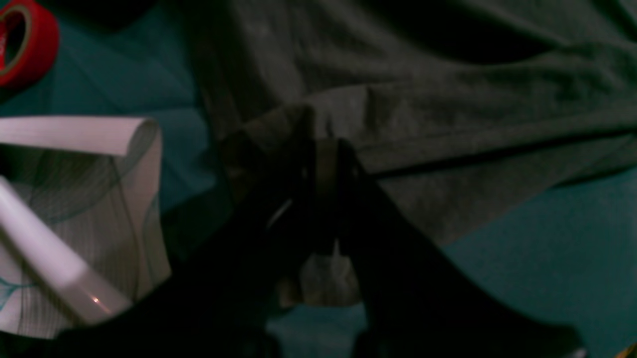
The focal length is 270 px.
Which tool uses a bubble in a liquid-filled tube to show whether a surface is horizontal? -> A spirit level does.
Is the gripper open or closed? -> The gripper looks closed, with its dark fingers together.
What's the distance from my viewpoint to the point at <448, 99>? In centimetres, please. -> ~13.1 cm
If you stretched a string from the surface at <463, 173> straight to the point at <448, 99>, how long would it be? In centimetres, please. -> ~3.8 cm
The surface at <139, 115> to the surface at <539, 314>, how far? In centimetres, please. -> ~23.7 cm
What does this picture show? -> A dim close-up shows a dark gripper over a crumpled dark grey cloth on a blue-green surface, with a red ring-shaped item and a pale rolled or folded material at the left.
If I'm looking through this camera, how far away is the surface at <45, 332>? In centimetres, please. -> ~13.3 cm
